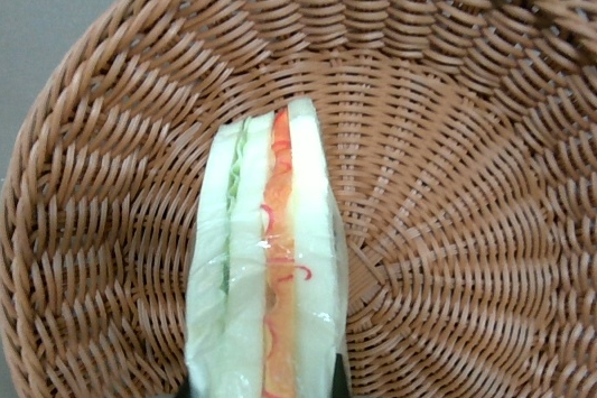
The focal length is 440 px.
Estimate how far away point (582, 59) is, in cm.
16.7
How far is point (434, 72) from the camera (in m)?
0.201
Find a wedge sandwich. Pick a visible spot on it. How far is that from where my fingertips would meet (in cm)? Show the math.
Where the fingertips would meet: at (272, 376), depth ≈ 16.3 cm
Wedge sandwich: at (269, 287), depth ≈ 14.0 cm
Ahead = object depth - fingertip depth = 14.0 - 16.3 = -2.3 cm
Right of the fingertips ≈ 0.1 cm
Down from the fingertips ≈ -3.6 cm
Straight-line distance = sqrt(ahead^2 + right^2 + down^2) = sqrt((-2.3)^2 + 0.1^2 + (-3.6)^2) = 4.3 cm
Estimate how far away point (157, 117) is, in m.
0.197
